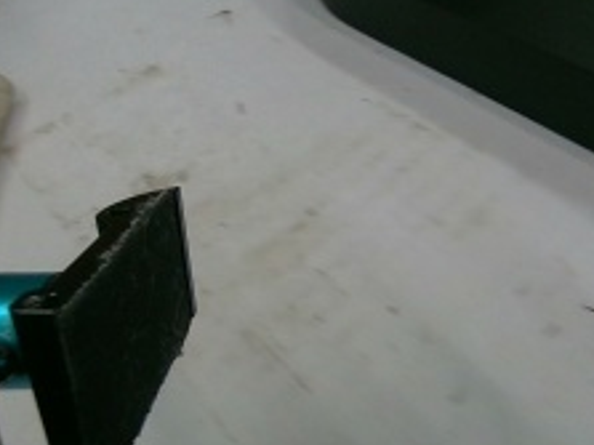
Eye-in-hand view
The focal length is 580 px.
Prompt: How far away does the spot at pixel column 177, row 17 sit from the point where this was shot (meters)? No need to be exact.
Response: Roughly 0.30 m.

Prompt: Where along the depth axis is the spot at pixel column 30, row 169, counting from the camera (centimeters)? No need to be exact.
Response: 24 cm or so.

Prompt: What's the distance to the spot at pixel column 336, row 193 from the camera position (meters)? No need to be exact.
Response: Depth: 0.20 m.

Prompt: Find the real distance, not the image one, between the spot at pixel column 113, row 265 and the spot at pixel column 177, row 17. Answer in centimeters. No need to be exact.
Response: I get 25 cm.

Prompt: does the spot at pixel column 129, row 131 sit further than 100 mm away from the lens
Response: Yes

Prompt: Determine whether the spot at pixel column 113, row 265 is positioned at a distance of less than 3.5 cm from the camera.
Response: No

